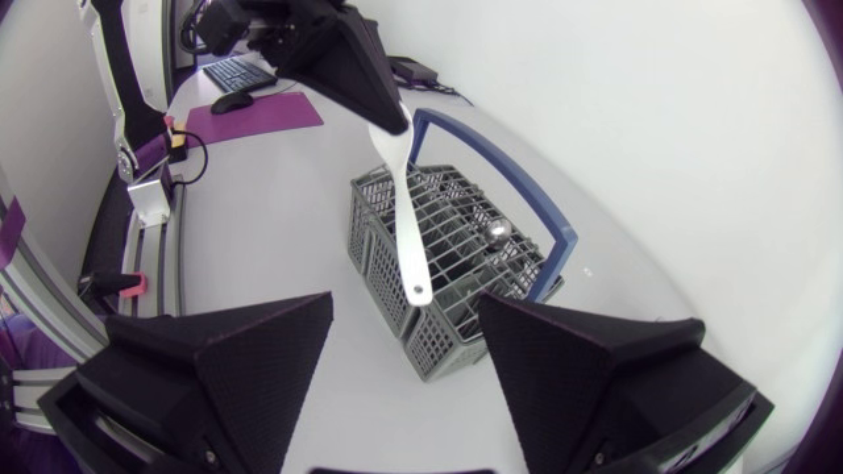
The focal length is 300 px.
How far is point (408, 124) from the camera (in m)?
0.17
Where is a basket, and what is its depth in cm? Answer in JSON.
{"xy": [472, 269], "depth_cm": 26.2}
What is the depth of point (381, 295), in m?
0.33
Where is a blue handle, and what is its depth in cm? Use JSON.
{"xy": [555, 221], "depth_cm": 19.5}
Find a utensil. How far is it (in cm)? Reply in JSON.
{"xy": [393, 145], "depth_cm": 17.9}
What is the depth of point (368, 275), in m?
0.36
